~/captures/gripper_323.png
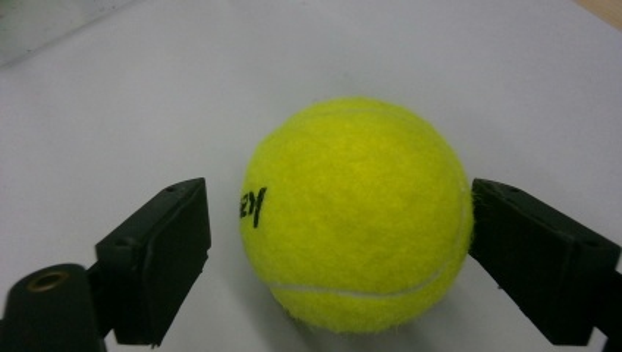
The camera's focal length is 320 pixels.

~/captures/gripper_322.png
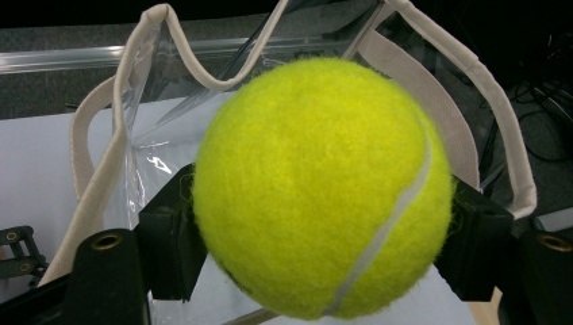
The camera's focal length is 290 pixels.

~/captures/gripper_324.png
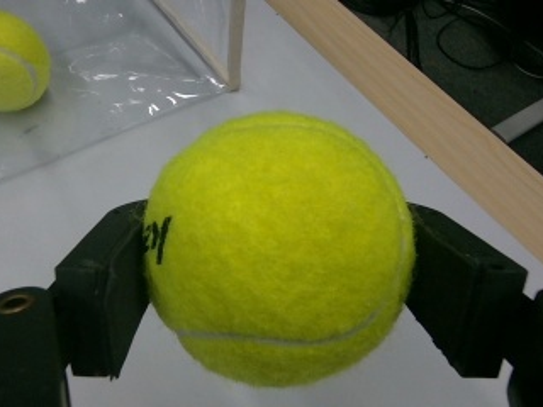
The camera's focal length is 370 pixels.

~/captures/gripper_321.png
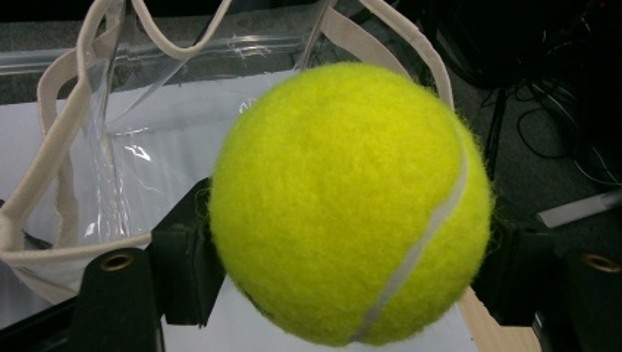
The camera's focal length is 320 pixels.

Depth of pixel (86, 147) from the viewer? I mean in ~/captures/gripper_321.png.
Pixel (86, 147) sits 356 millimetres from the camera.
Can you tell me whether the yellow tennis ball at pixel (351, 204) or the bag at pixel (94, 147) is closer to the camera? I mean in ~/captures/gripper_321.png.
Between the yellow tennis ball at pixel (351, 204) and the bag at pixel (94, 147), the lens is nearest to the yellow tennis ball.
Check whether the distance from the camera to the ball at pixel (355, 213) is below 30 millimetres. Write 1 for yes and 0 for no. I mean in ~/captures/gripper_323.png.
0
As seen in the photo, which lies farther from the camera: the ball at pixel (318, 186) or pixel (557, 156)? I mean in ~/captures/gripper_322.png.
Comparing pixel (557, 156) and the ball at pixel (318, 186), the more distant object is pixel (557, 156).
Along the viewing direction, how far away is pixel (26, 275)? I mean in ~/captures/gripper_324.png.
In camera coordinates, pixel (26, 275) has a depth of 208 millimetres.
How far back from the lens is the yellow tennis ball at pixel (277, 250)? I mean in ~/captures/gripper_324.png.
The yellow tennis ball at pixel (277, 250) appears at a camera distance of 70 millimetres.
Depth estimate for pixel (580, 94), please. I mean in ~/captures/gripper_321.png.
The camera sees pixel (580, 94) at a depth of 1538 millimetres.
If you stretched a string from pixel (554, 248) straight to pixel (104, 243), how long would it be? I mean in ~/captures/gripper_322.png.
A string stretched from pixel (554, 248) to pixel (104, 243) would measure 97 millimetres.
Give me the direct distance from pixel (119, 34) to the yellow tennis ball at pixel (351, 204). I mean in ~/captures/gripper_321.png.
The distance separating pixel (119, 34) and the yellow tennis ball at pixel (351, 204) is roughly 262 millimetres.
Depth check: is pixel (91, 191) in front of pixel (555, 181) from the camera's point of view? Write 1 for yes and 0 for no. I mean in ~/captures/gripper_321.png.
1
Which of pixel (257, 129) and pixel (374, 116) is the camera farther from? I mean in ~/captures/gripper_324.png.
Of pixel (257, 129) and pixel (374, 116), the one farther from the camera is pixel (374, 116).
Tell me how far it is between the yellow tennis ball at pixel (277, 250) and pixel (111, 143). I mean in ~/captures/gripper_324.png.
Taking depth into account, the yellow tennis ball at pixel (277, 250) and pixel (111, 143) are 231 millimetres apart.
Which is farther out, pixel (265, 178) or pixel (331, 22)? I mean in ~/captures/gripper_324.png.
Given pixel (265, 178) and pixel (331, 22), the farther one from the lens is pixel (331, 22).
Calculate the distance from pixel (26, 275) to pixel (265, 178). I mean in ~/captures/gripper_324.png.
The real-world distance between pixel (26, 275) and pixel (265, 178) is approximately 203 millimetres.
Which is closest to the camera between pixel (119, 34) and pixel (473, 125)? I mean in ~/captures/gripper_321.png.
Of pixel (473, 125) and pixel (119, 34), the one nearer the lens is pixel (119, 34).
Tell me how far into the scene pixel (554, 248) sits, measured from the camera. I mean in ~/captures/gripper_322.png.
The image puts pixel (554, 248) at a depth of 61 millimetres.
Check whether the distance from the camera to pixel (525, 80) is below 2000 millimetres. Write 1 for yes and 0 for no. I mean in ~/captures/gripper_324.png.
1
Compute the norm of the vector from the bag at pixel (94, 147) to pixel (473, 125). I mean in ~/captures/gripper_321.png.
The Euclidean distance from the bag at pixel (94, 147) to pixel (473, 125) measures 1404 millimetres.
